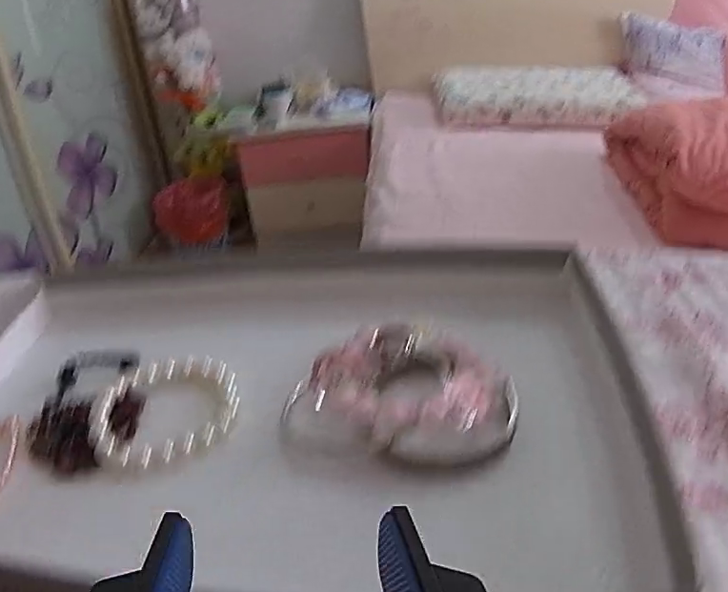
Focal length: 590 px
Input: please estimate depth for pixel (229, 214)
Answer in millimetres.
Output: Roughly 2048 millimetres from the viewpoint.
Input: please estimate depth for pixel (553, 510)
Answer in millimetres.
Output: Roughly 194 millimetres from the viewpoint.
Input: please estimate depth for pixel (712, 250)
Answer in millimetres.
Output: Roughly 988 millimetres from the viewpoint.
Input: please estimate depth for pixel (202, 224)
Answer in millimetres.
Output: Roughly 1921 millimetres from the viewpoint.
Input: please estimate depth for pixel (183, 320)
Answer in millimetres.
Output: Roughly 324 millimetres from the viewpoint.
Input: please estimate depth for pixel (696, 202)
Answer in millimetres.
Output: Roughly 943 millimetres from the viewpoint.
